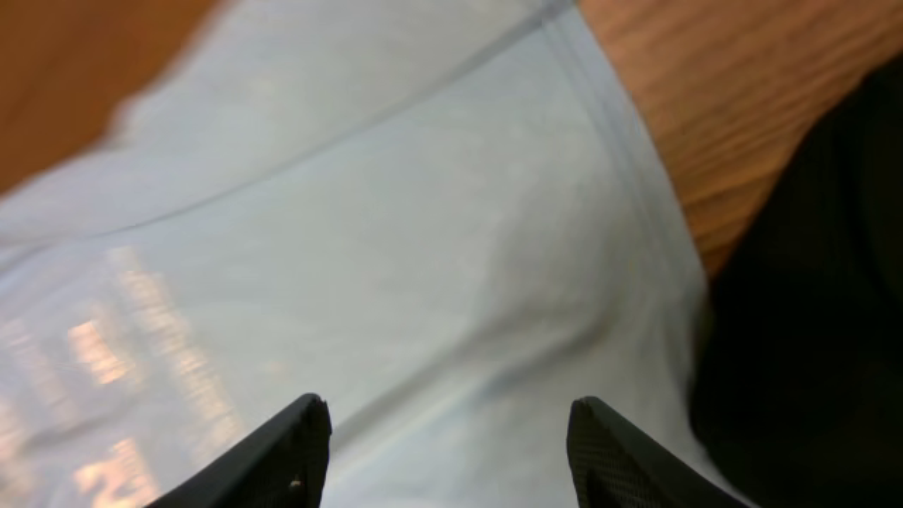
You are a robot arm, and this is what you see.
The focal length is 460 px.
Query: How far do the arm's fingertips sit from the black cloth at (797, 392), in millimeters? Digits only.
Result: 136
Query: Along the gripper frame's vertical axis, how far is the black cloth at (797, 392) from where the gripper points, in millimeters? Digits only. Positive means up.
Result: -38
